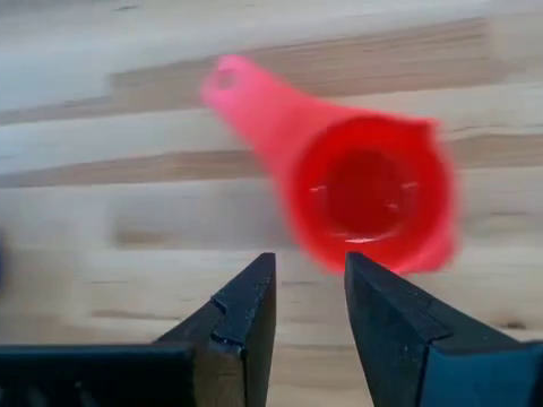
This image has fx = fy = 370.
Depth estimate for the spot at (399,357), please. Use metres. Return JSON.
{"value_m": 0.070}
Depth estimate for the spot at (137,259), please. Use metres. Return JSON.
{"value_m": 0.243}
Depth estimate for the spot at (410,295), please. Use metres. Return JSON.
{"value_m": 0.077}
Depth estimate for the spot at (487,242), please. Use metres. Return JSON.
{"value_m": 0.200}
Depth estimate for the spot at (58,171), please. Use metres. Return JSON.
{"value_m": 0.250}
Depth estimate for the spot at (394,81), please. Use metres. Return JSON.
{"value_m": 0.203}
